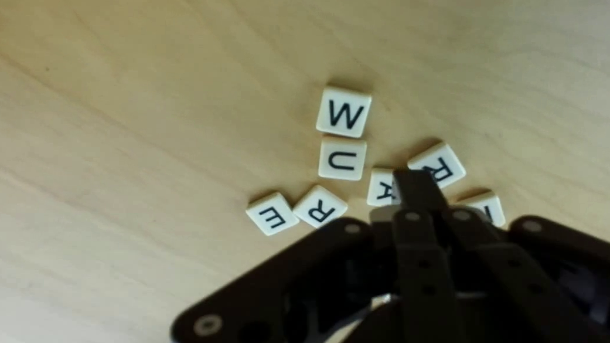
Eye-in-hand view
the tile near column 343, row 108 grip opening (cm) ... 1.8
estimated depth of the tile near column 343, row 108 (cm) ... 16.5
